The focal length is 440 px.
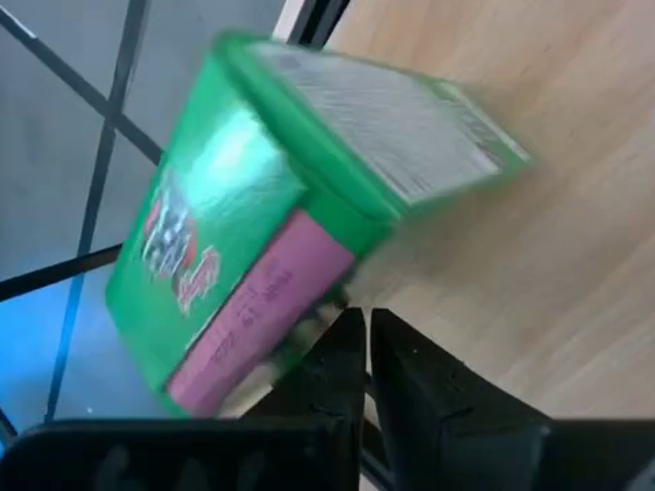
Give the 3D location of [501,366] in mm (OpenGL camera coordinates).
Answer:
(74, -51, -186)

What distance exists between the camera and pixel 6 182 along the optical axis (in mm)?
1954

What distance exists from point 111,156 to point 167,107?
1.135ft

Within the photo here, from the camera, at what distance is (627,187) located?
0.482 feet

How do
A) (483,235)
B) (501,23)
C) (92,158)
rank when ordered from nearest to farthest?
(501,23), (483,235), (92,158)

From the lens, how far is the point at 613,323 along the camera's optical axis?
16.1 centimetres

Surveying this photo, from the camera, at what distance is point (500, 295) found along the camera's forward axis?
0.177m

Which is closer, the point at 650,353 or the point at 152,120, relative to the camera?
the point at 650,353

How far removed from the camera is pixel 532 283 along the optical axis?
0.558 feet

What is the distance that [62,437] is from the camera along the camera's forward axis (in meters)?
0.035

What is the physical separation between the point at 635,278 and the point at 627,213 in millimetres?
24

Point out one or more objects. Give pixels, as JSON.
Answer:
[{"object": "green cereal box", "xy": [295, 217]}]

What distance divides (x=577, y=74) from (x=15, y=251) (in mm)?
2515

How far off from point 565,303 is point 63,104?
6.109 feet

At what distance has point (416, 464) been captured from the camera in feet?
0.225

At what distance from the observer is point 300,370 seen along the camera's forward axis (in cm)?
7.2

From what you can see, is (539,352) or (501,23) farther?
(539,352)

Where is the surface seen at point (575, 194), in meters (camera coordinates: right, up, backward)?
(0.087, 0.018, -0.155)
